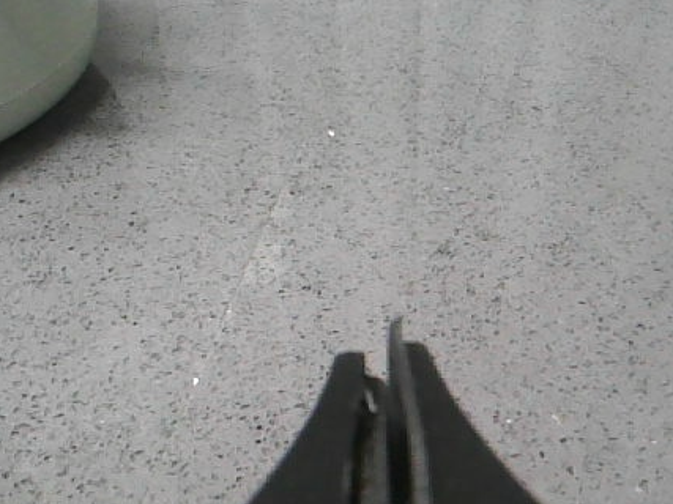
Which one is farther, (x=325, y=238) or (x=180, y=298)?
(x=325, y=238)

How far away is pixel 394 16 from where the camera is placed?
1.719ft

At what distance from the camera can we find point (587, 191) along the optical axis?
374 millimetres

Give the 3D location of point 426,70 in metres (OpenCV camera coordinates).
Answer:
(0.055, -0.111, 0.467)

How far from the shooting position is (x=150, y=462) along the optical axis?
272 mm

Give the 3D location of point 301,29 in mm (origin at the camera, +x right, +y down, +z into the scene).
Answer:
(-23, -149, 512)

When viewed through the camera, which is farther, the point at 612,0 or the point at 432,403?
the point at 612,0

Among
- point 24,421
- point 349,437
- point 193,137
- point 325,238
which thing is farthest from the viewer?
point 193,137

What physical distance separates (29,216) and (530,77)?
288 mm

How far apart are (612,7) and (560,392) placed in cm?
34.7

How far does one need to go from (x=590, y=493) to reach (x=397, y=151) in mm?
202

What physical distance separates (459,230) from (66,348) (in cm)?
17.3

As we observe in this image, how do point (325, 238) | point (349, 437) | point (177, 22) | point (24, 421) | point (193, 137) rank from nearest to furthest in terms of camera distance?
point (349, 437)
point (24, 421)
point (325, 238)
point (193, 137)
point (177, 22)

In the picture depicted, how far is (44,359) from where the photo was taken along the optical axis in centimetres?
30.7

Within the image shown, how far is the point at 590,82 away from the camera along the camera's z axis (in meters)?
0.451

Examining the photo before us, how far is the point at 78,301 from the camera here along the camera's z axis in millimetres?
329

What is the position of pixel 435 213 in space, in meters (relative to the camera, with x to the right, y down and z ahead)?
(0.047, -0.018, 0.365)

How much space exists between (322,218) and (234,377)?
97 millimetres

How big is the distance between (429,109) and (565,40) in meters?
0.126

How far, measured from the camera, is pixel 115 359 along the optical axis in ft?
1.003

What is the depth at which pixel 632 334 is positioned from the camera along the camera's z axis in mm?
306

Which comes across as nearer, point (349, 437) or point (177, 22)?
point (349, 437)

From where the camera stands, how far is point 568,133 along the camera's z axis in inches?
16.22
